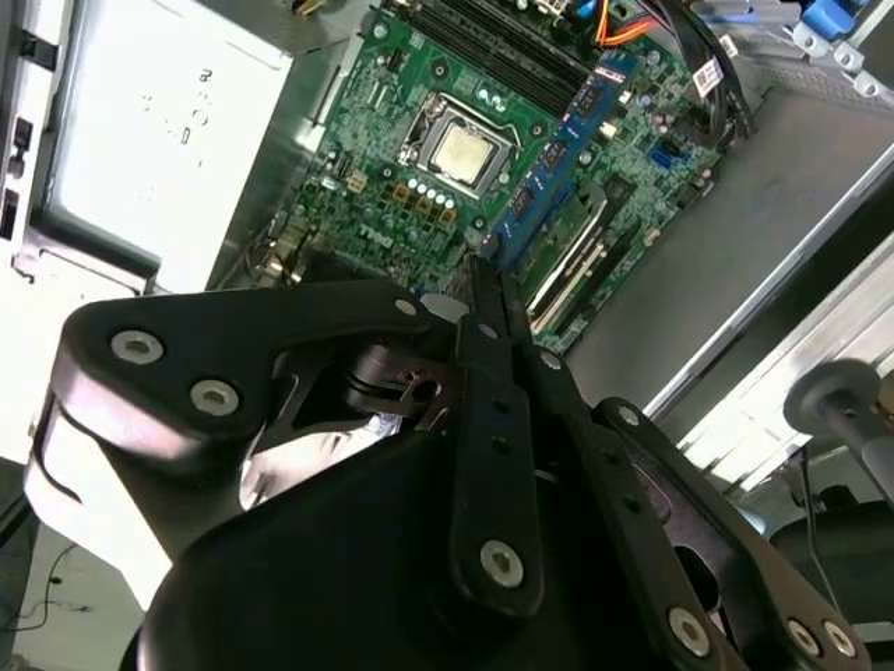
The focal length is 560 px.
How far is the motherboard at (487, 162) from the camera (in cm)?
39.2
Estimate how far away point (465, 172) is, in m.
0.380
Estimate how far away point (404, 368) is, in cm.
11.3
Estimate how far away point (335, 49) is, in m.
0.322
